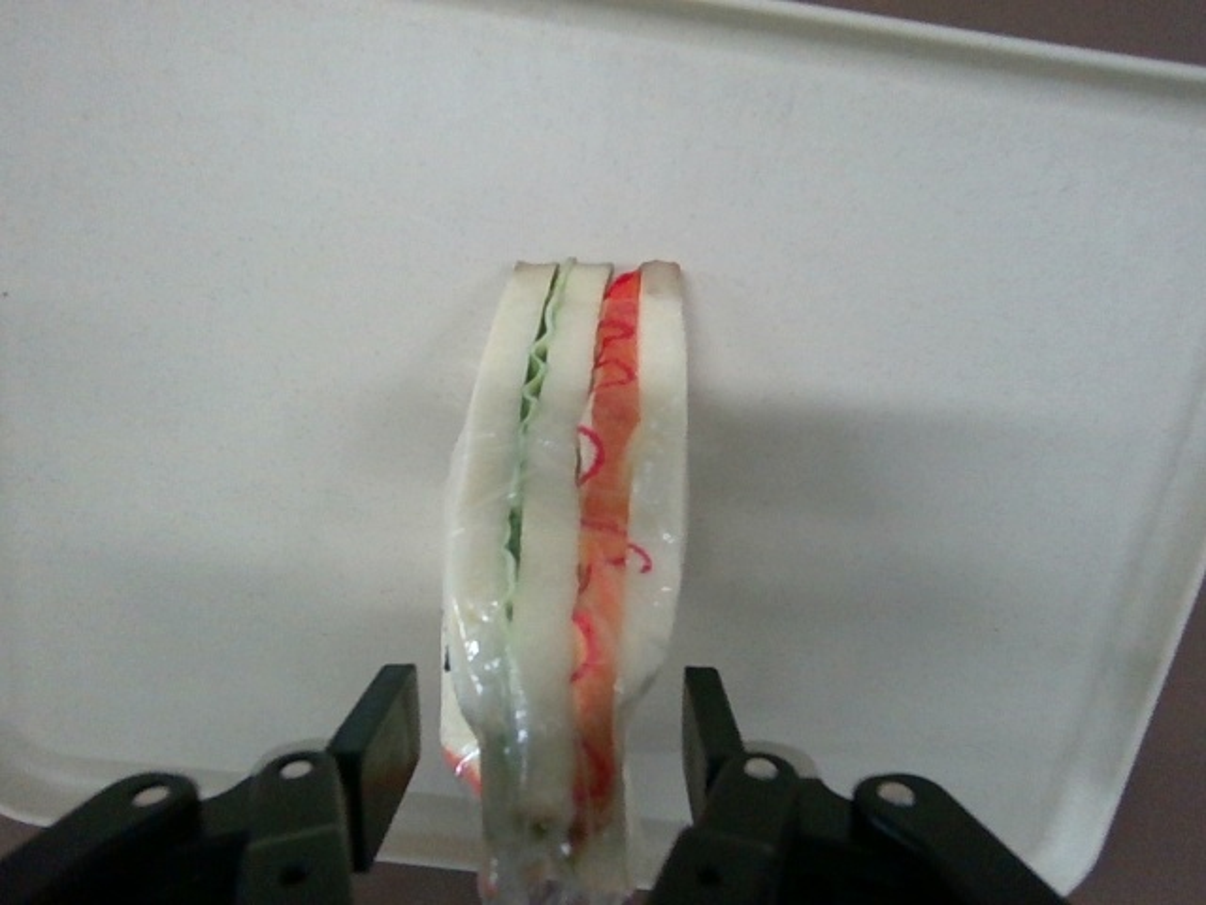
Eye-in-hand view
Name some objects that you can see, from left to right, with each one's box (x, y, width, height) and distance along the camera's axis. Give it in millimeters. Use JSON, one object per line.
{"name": "white plastic tray", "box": [0, 0, 1206, 890], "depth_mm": 204}
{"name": "wrapped sandwich", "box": [441, 262, 245, 641], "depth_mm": 154}

